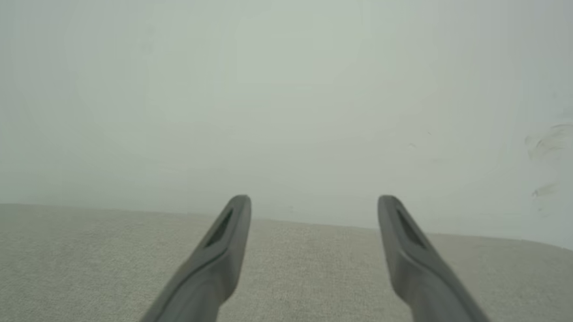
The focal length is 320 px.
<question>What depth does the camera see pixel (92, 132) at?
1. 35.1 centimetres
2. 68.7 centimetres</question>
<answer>2.</answer>
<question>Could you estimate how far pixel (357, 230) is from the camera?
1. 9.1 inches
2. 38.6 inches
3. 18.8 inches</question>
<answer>3.</answer>
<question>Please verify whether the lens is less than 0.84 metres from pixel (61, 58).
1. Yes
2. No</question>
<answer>1.</answer>
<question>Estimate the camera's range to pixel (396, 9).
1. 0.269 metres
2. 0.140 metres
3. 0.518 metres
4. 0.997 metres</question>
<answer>3.</answer>
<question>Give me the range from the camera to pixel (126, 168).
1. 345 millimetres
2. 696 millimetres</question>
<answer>2.</answer>
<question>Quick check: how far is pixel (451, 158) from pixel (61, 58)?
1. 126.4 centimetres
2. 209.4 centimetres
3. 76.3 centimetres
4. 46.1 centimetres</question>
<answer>3.</answer>
